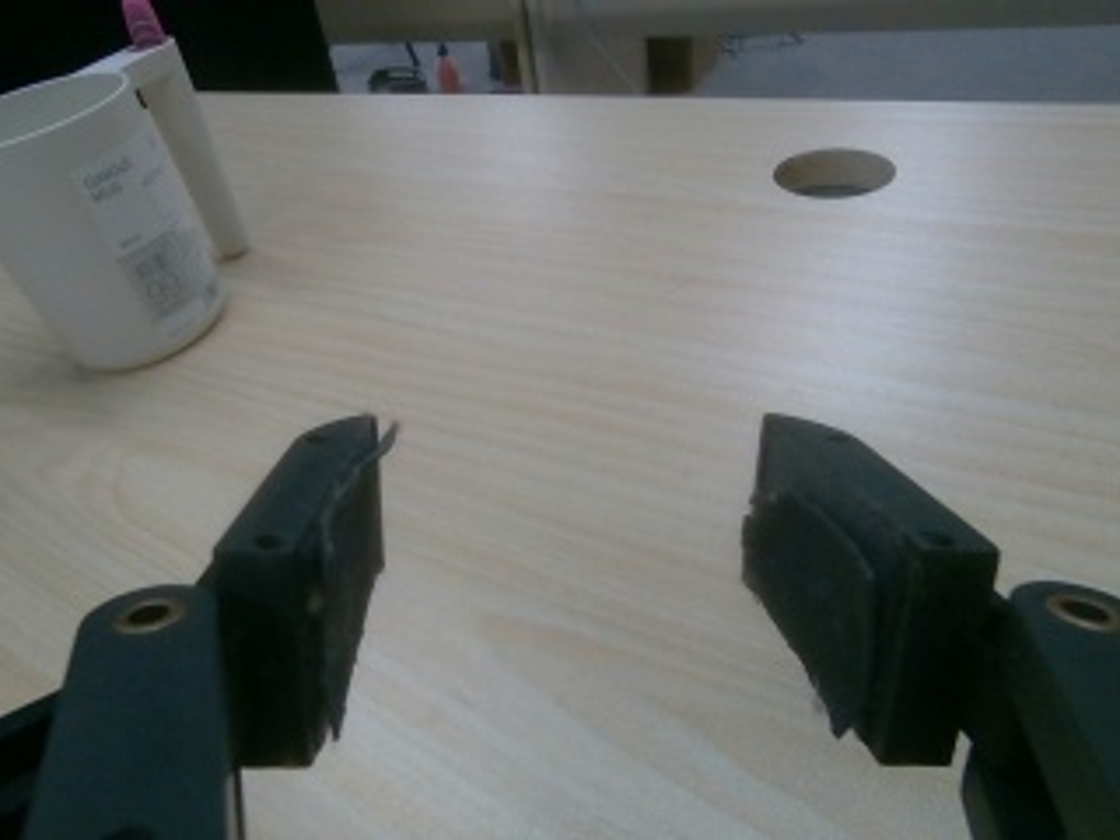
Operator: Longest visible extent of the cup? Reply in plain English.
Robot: 116 millimeters, roughly.
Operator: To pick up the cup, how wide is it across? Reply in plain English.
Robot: 72 millimeters
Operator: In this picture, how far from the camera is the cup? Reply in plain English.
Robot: Estimated at 255 millimeters.
